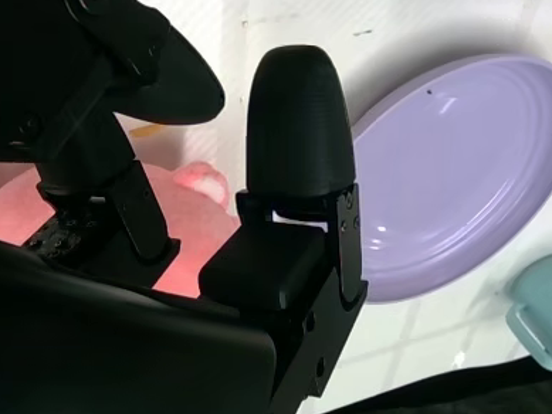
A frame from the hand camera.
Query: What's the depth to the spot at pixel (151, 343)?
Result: Roughly 7.0 centimeters.
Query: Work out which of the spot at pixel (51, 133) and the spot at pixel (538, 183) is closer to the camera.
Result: The spot at pixel (51, 133), by the look of it.
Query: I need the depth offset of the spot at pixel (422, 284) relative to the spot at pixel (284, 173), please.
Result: 30.0 centimeters farther.
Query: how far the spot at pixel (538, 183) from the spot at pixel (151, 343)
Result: About 39.1 centimeters apart.
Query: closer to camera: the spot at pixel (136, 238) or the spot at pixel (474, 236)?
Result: Should be the spot at pixel (136, 238).
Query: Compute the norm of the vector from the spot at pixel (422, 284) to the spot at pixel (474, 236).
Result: Somewhere around 5.5 centimeters.
